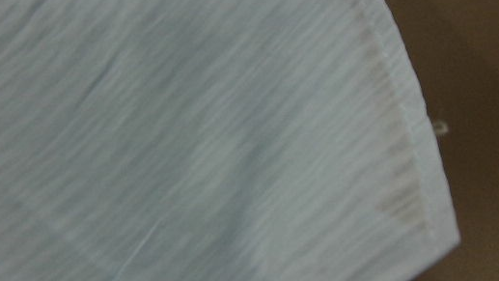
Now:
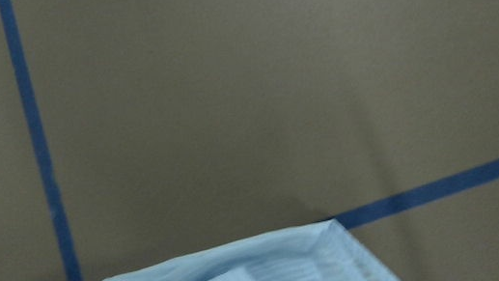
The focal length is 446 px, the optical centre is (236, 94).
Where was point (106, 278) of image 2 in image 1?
out of view
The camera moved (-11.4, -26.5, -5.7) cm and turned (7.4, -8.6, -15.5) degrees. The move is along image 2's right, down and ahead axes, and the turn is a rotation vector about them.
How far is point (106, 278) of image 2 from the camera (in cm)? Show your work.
Same point in image 1: out of view, so can't triangulate
Estimated depth ≈ 26.6 cm
